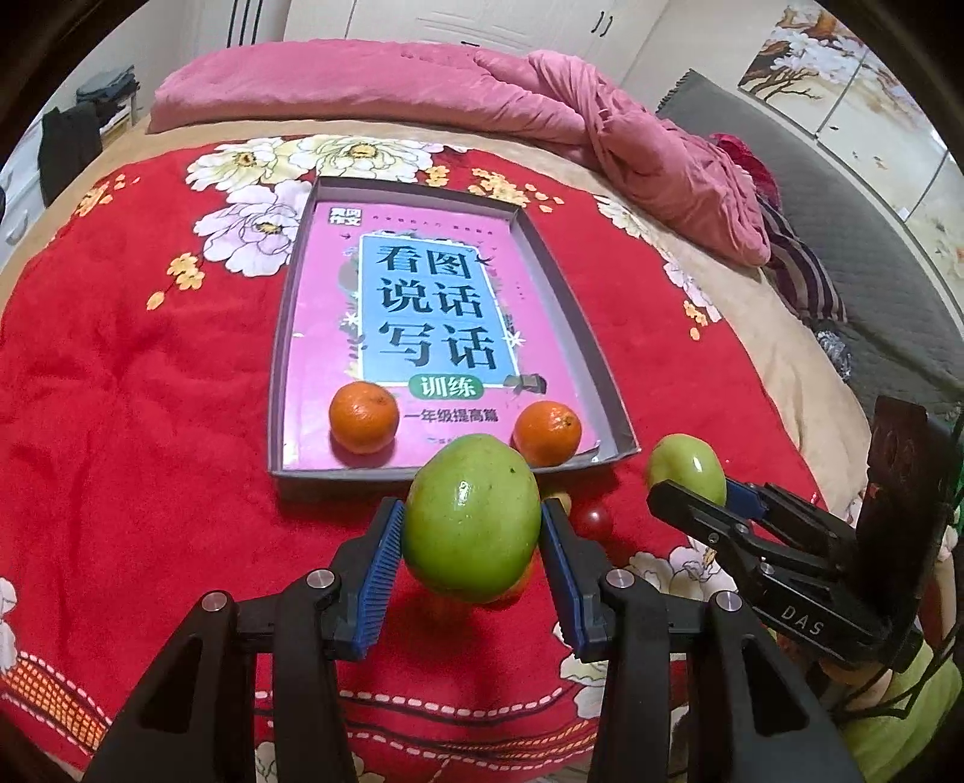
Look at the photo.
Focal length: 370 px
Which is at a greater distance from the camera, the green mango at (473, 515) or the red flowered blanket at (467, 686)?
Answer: red flowered blanket
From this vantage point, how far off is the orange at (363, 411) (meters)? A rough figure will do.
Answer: 0.18
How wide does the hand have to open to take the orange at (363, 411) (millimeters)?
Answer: 37
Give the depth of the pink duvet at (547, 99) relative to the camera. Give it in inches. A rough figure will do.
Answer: 24
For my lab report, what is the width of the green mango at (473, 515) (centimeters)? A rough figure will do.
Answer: 4
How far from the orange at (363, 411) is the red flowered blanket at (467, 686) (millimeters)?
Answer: 159
